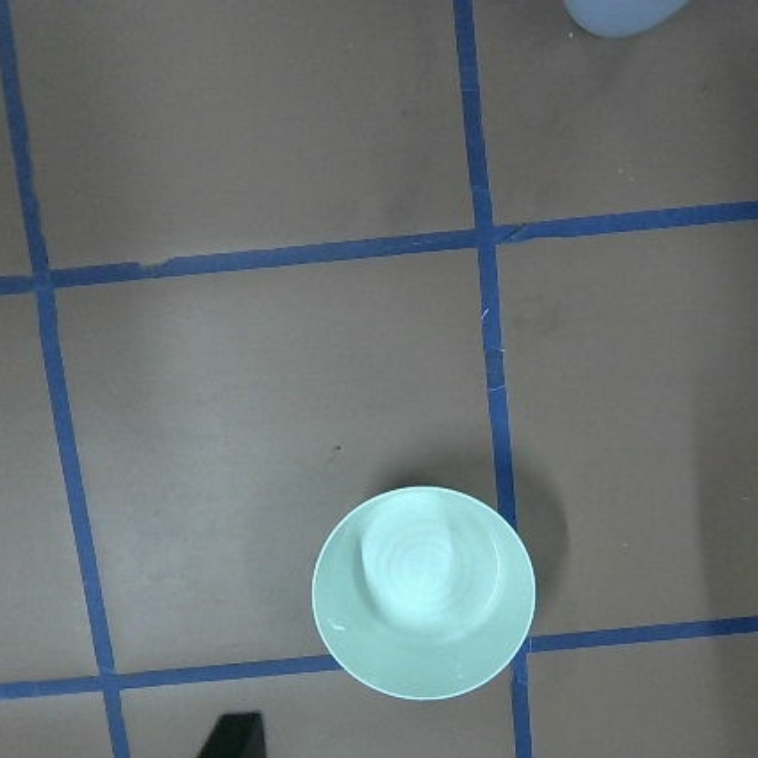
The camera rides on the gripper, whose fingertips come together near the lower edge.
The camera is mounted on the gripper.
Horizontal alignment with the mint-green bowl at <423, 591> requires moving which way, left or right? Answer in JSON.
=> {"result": "left"}
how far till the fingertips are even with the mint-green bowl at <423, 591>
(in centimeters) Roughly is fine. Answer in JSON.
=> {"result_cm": 32}
